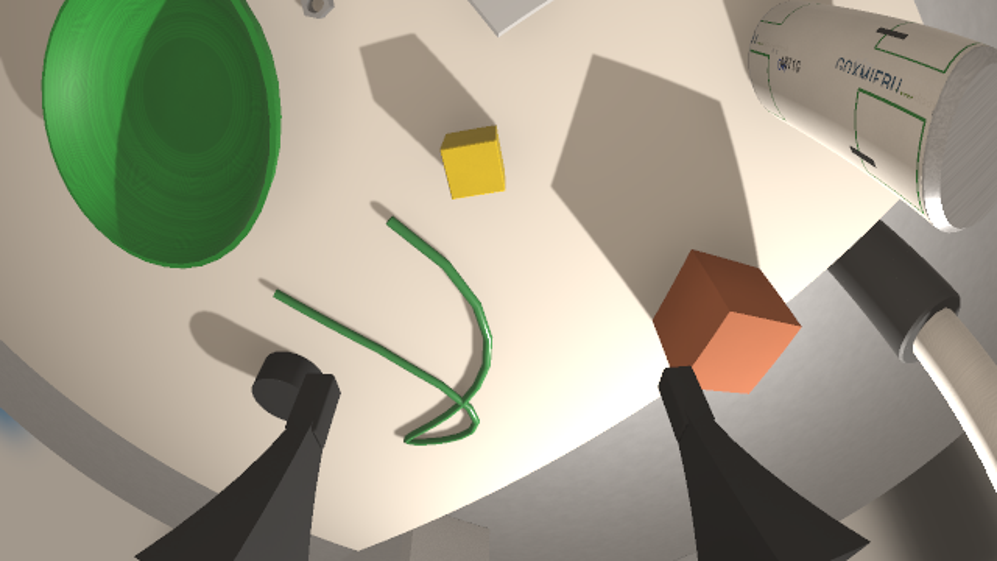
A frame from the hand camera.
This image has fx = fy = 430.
Operator: If the end effector travels 0.2 m straight along where it's pointed, does it stop short of the block near (723, 323)?
A. No
B. Yes
Robot: A
Operator: How far forward is the cap, measured from the fingertips along where the gripper points?
A. 0.071 m
B. 0.116 m
C. 0.044 m
Robot: B
Operator: Operator check: the bowl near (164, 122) left or right of TCP?
A. left
B. right
Robot: A
Operator: From the jaws, how far left or right is the can?
A. left: 0.120 m
B. right: 0.120 m
Robot: B
Operator: Can you see if the block near (723, 323) is left of the fingertips?
A. No
B. Yes
Robot: A
